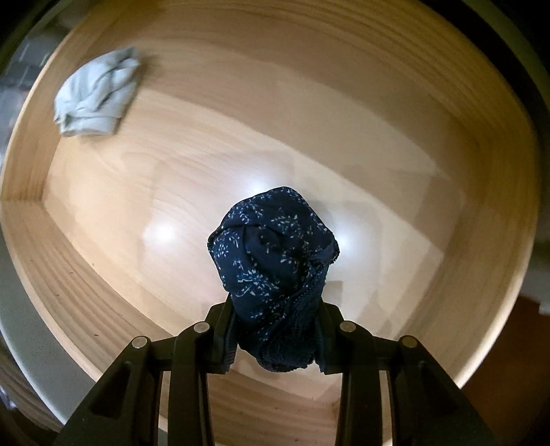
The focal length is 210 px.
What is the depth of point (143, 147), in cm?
12.8
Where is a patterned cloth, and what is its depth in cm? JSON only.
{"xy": [272, 249], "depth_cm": 8.3}
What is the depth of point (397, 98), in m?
0.115
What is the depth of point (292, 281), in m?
0.085
